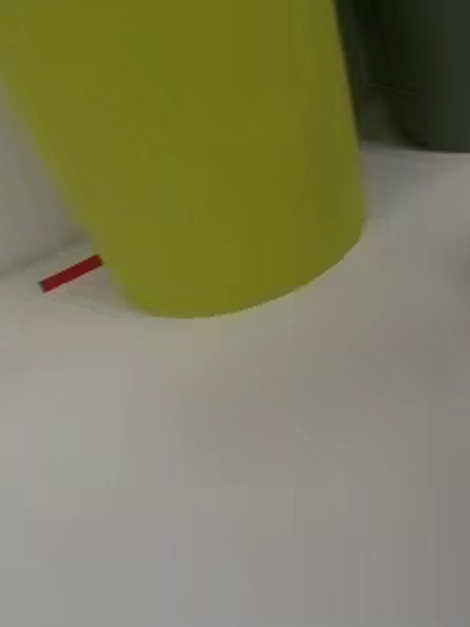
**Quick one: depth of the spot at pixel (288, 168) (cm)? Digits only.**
40.4

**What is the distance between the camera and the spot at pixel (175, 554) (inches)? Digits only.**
12.2

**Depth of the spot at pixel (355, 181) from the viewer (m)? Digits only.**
0.455

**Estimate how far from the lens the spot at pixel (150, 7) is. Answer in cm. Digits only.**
33.7

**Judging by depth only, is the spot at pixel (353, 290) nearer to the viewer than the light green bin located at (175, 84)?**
No.

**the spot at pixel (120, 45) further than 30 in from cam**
No.

